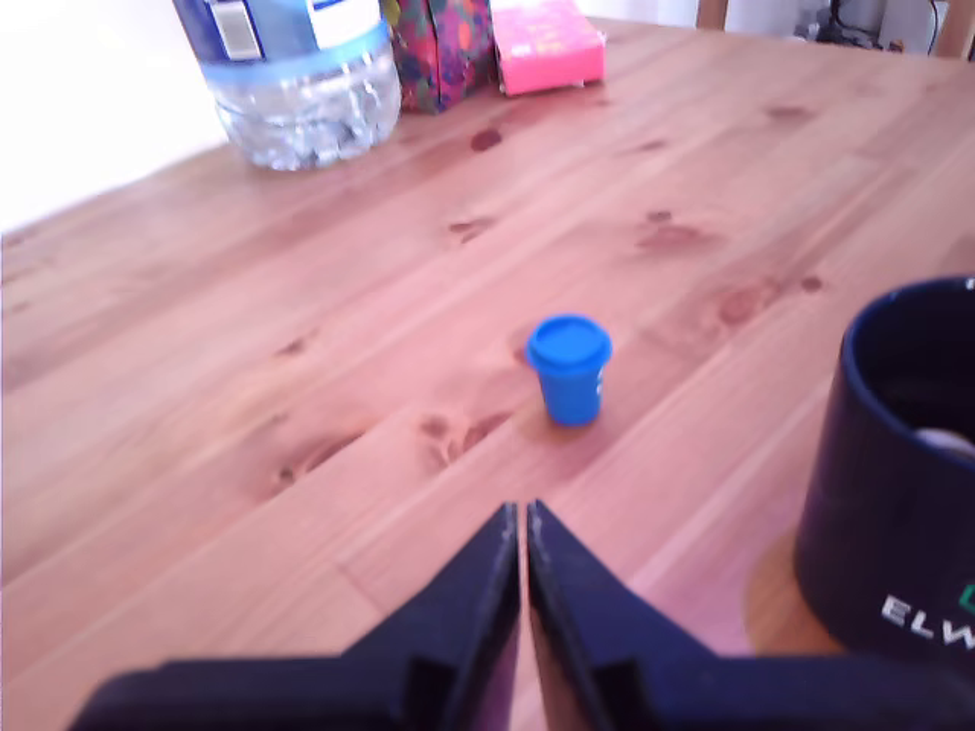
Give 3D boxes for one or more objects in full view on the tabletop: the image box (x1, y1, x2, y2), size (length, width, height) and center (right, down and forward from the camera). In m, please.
small blue cup: [527, 315, 612, 426], [0.033, 0.032, 0.041], [0.038, 0.006, 0.301] m

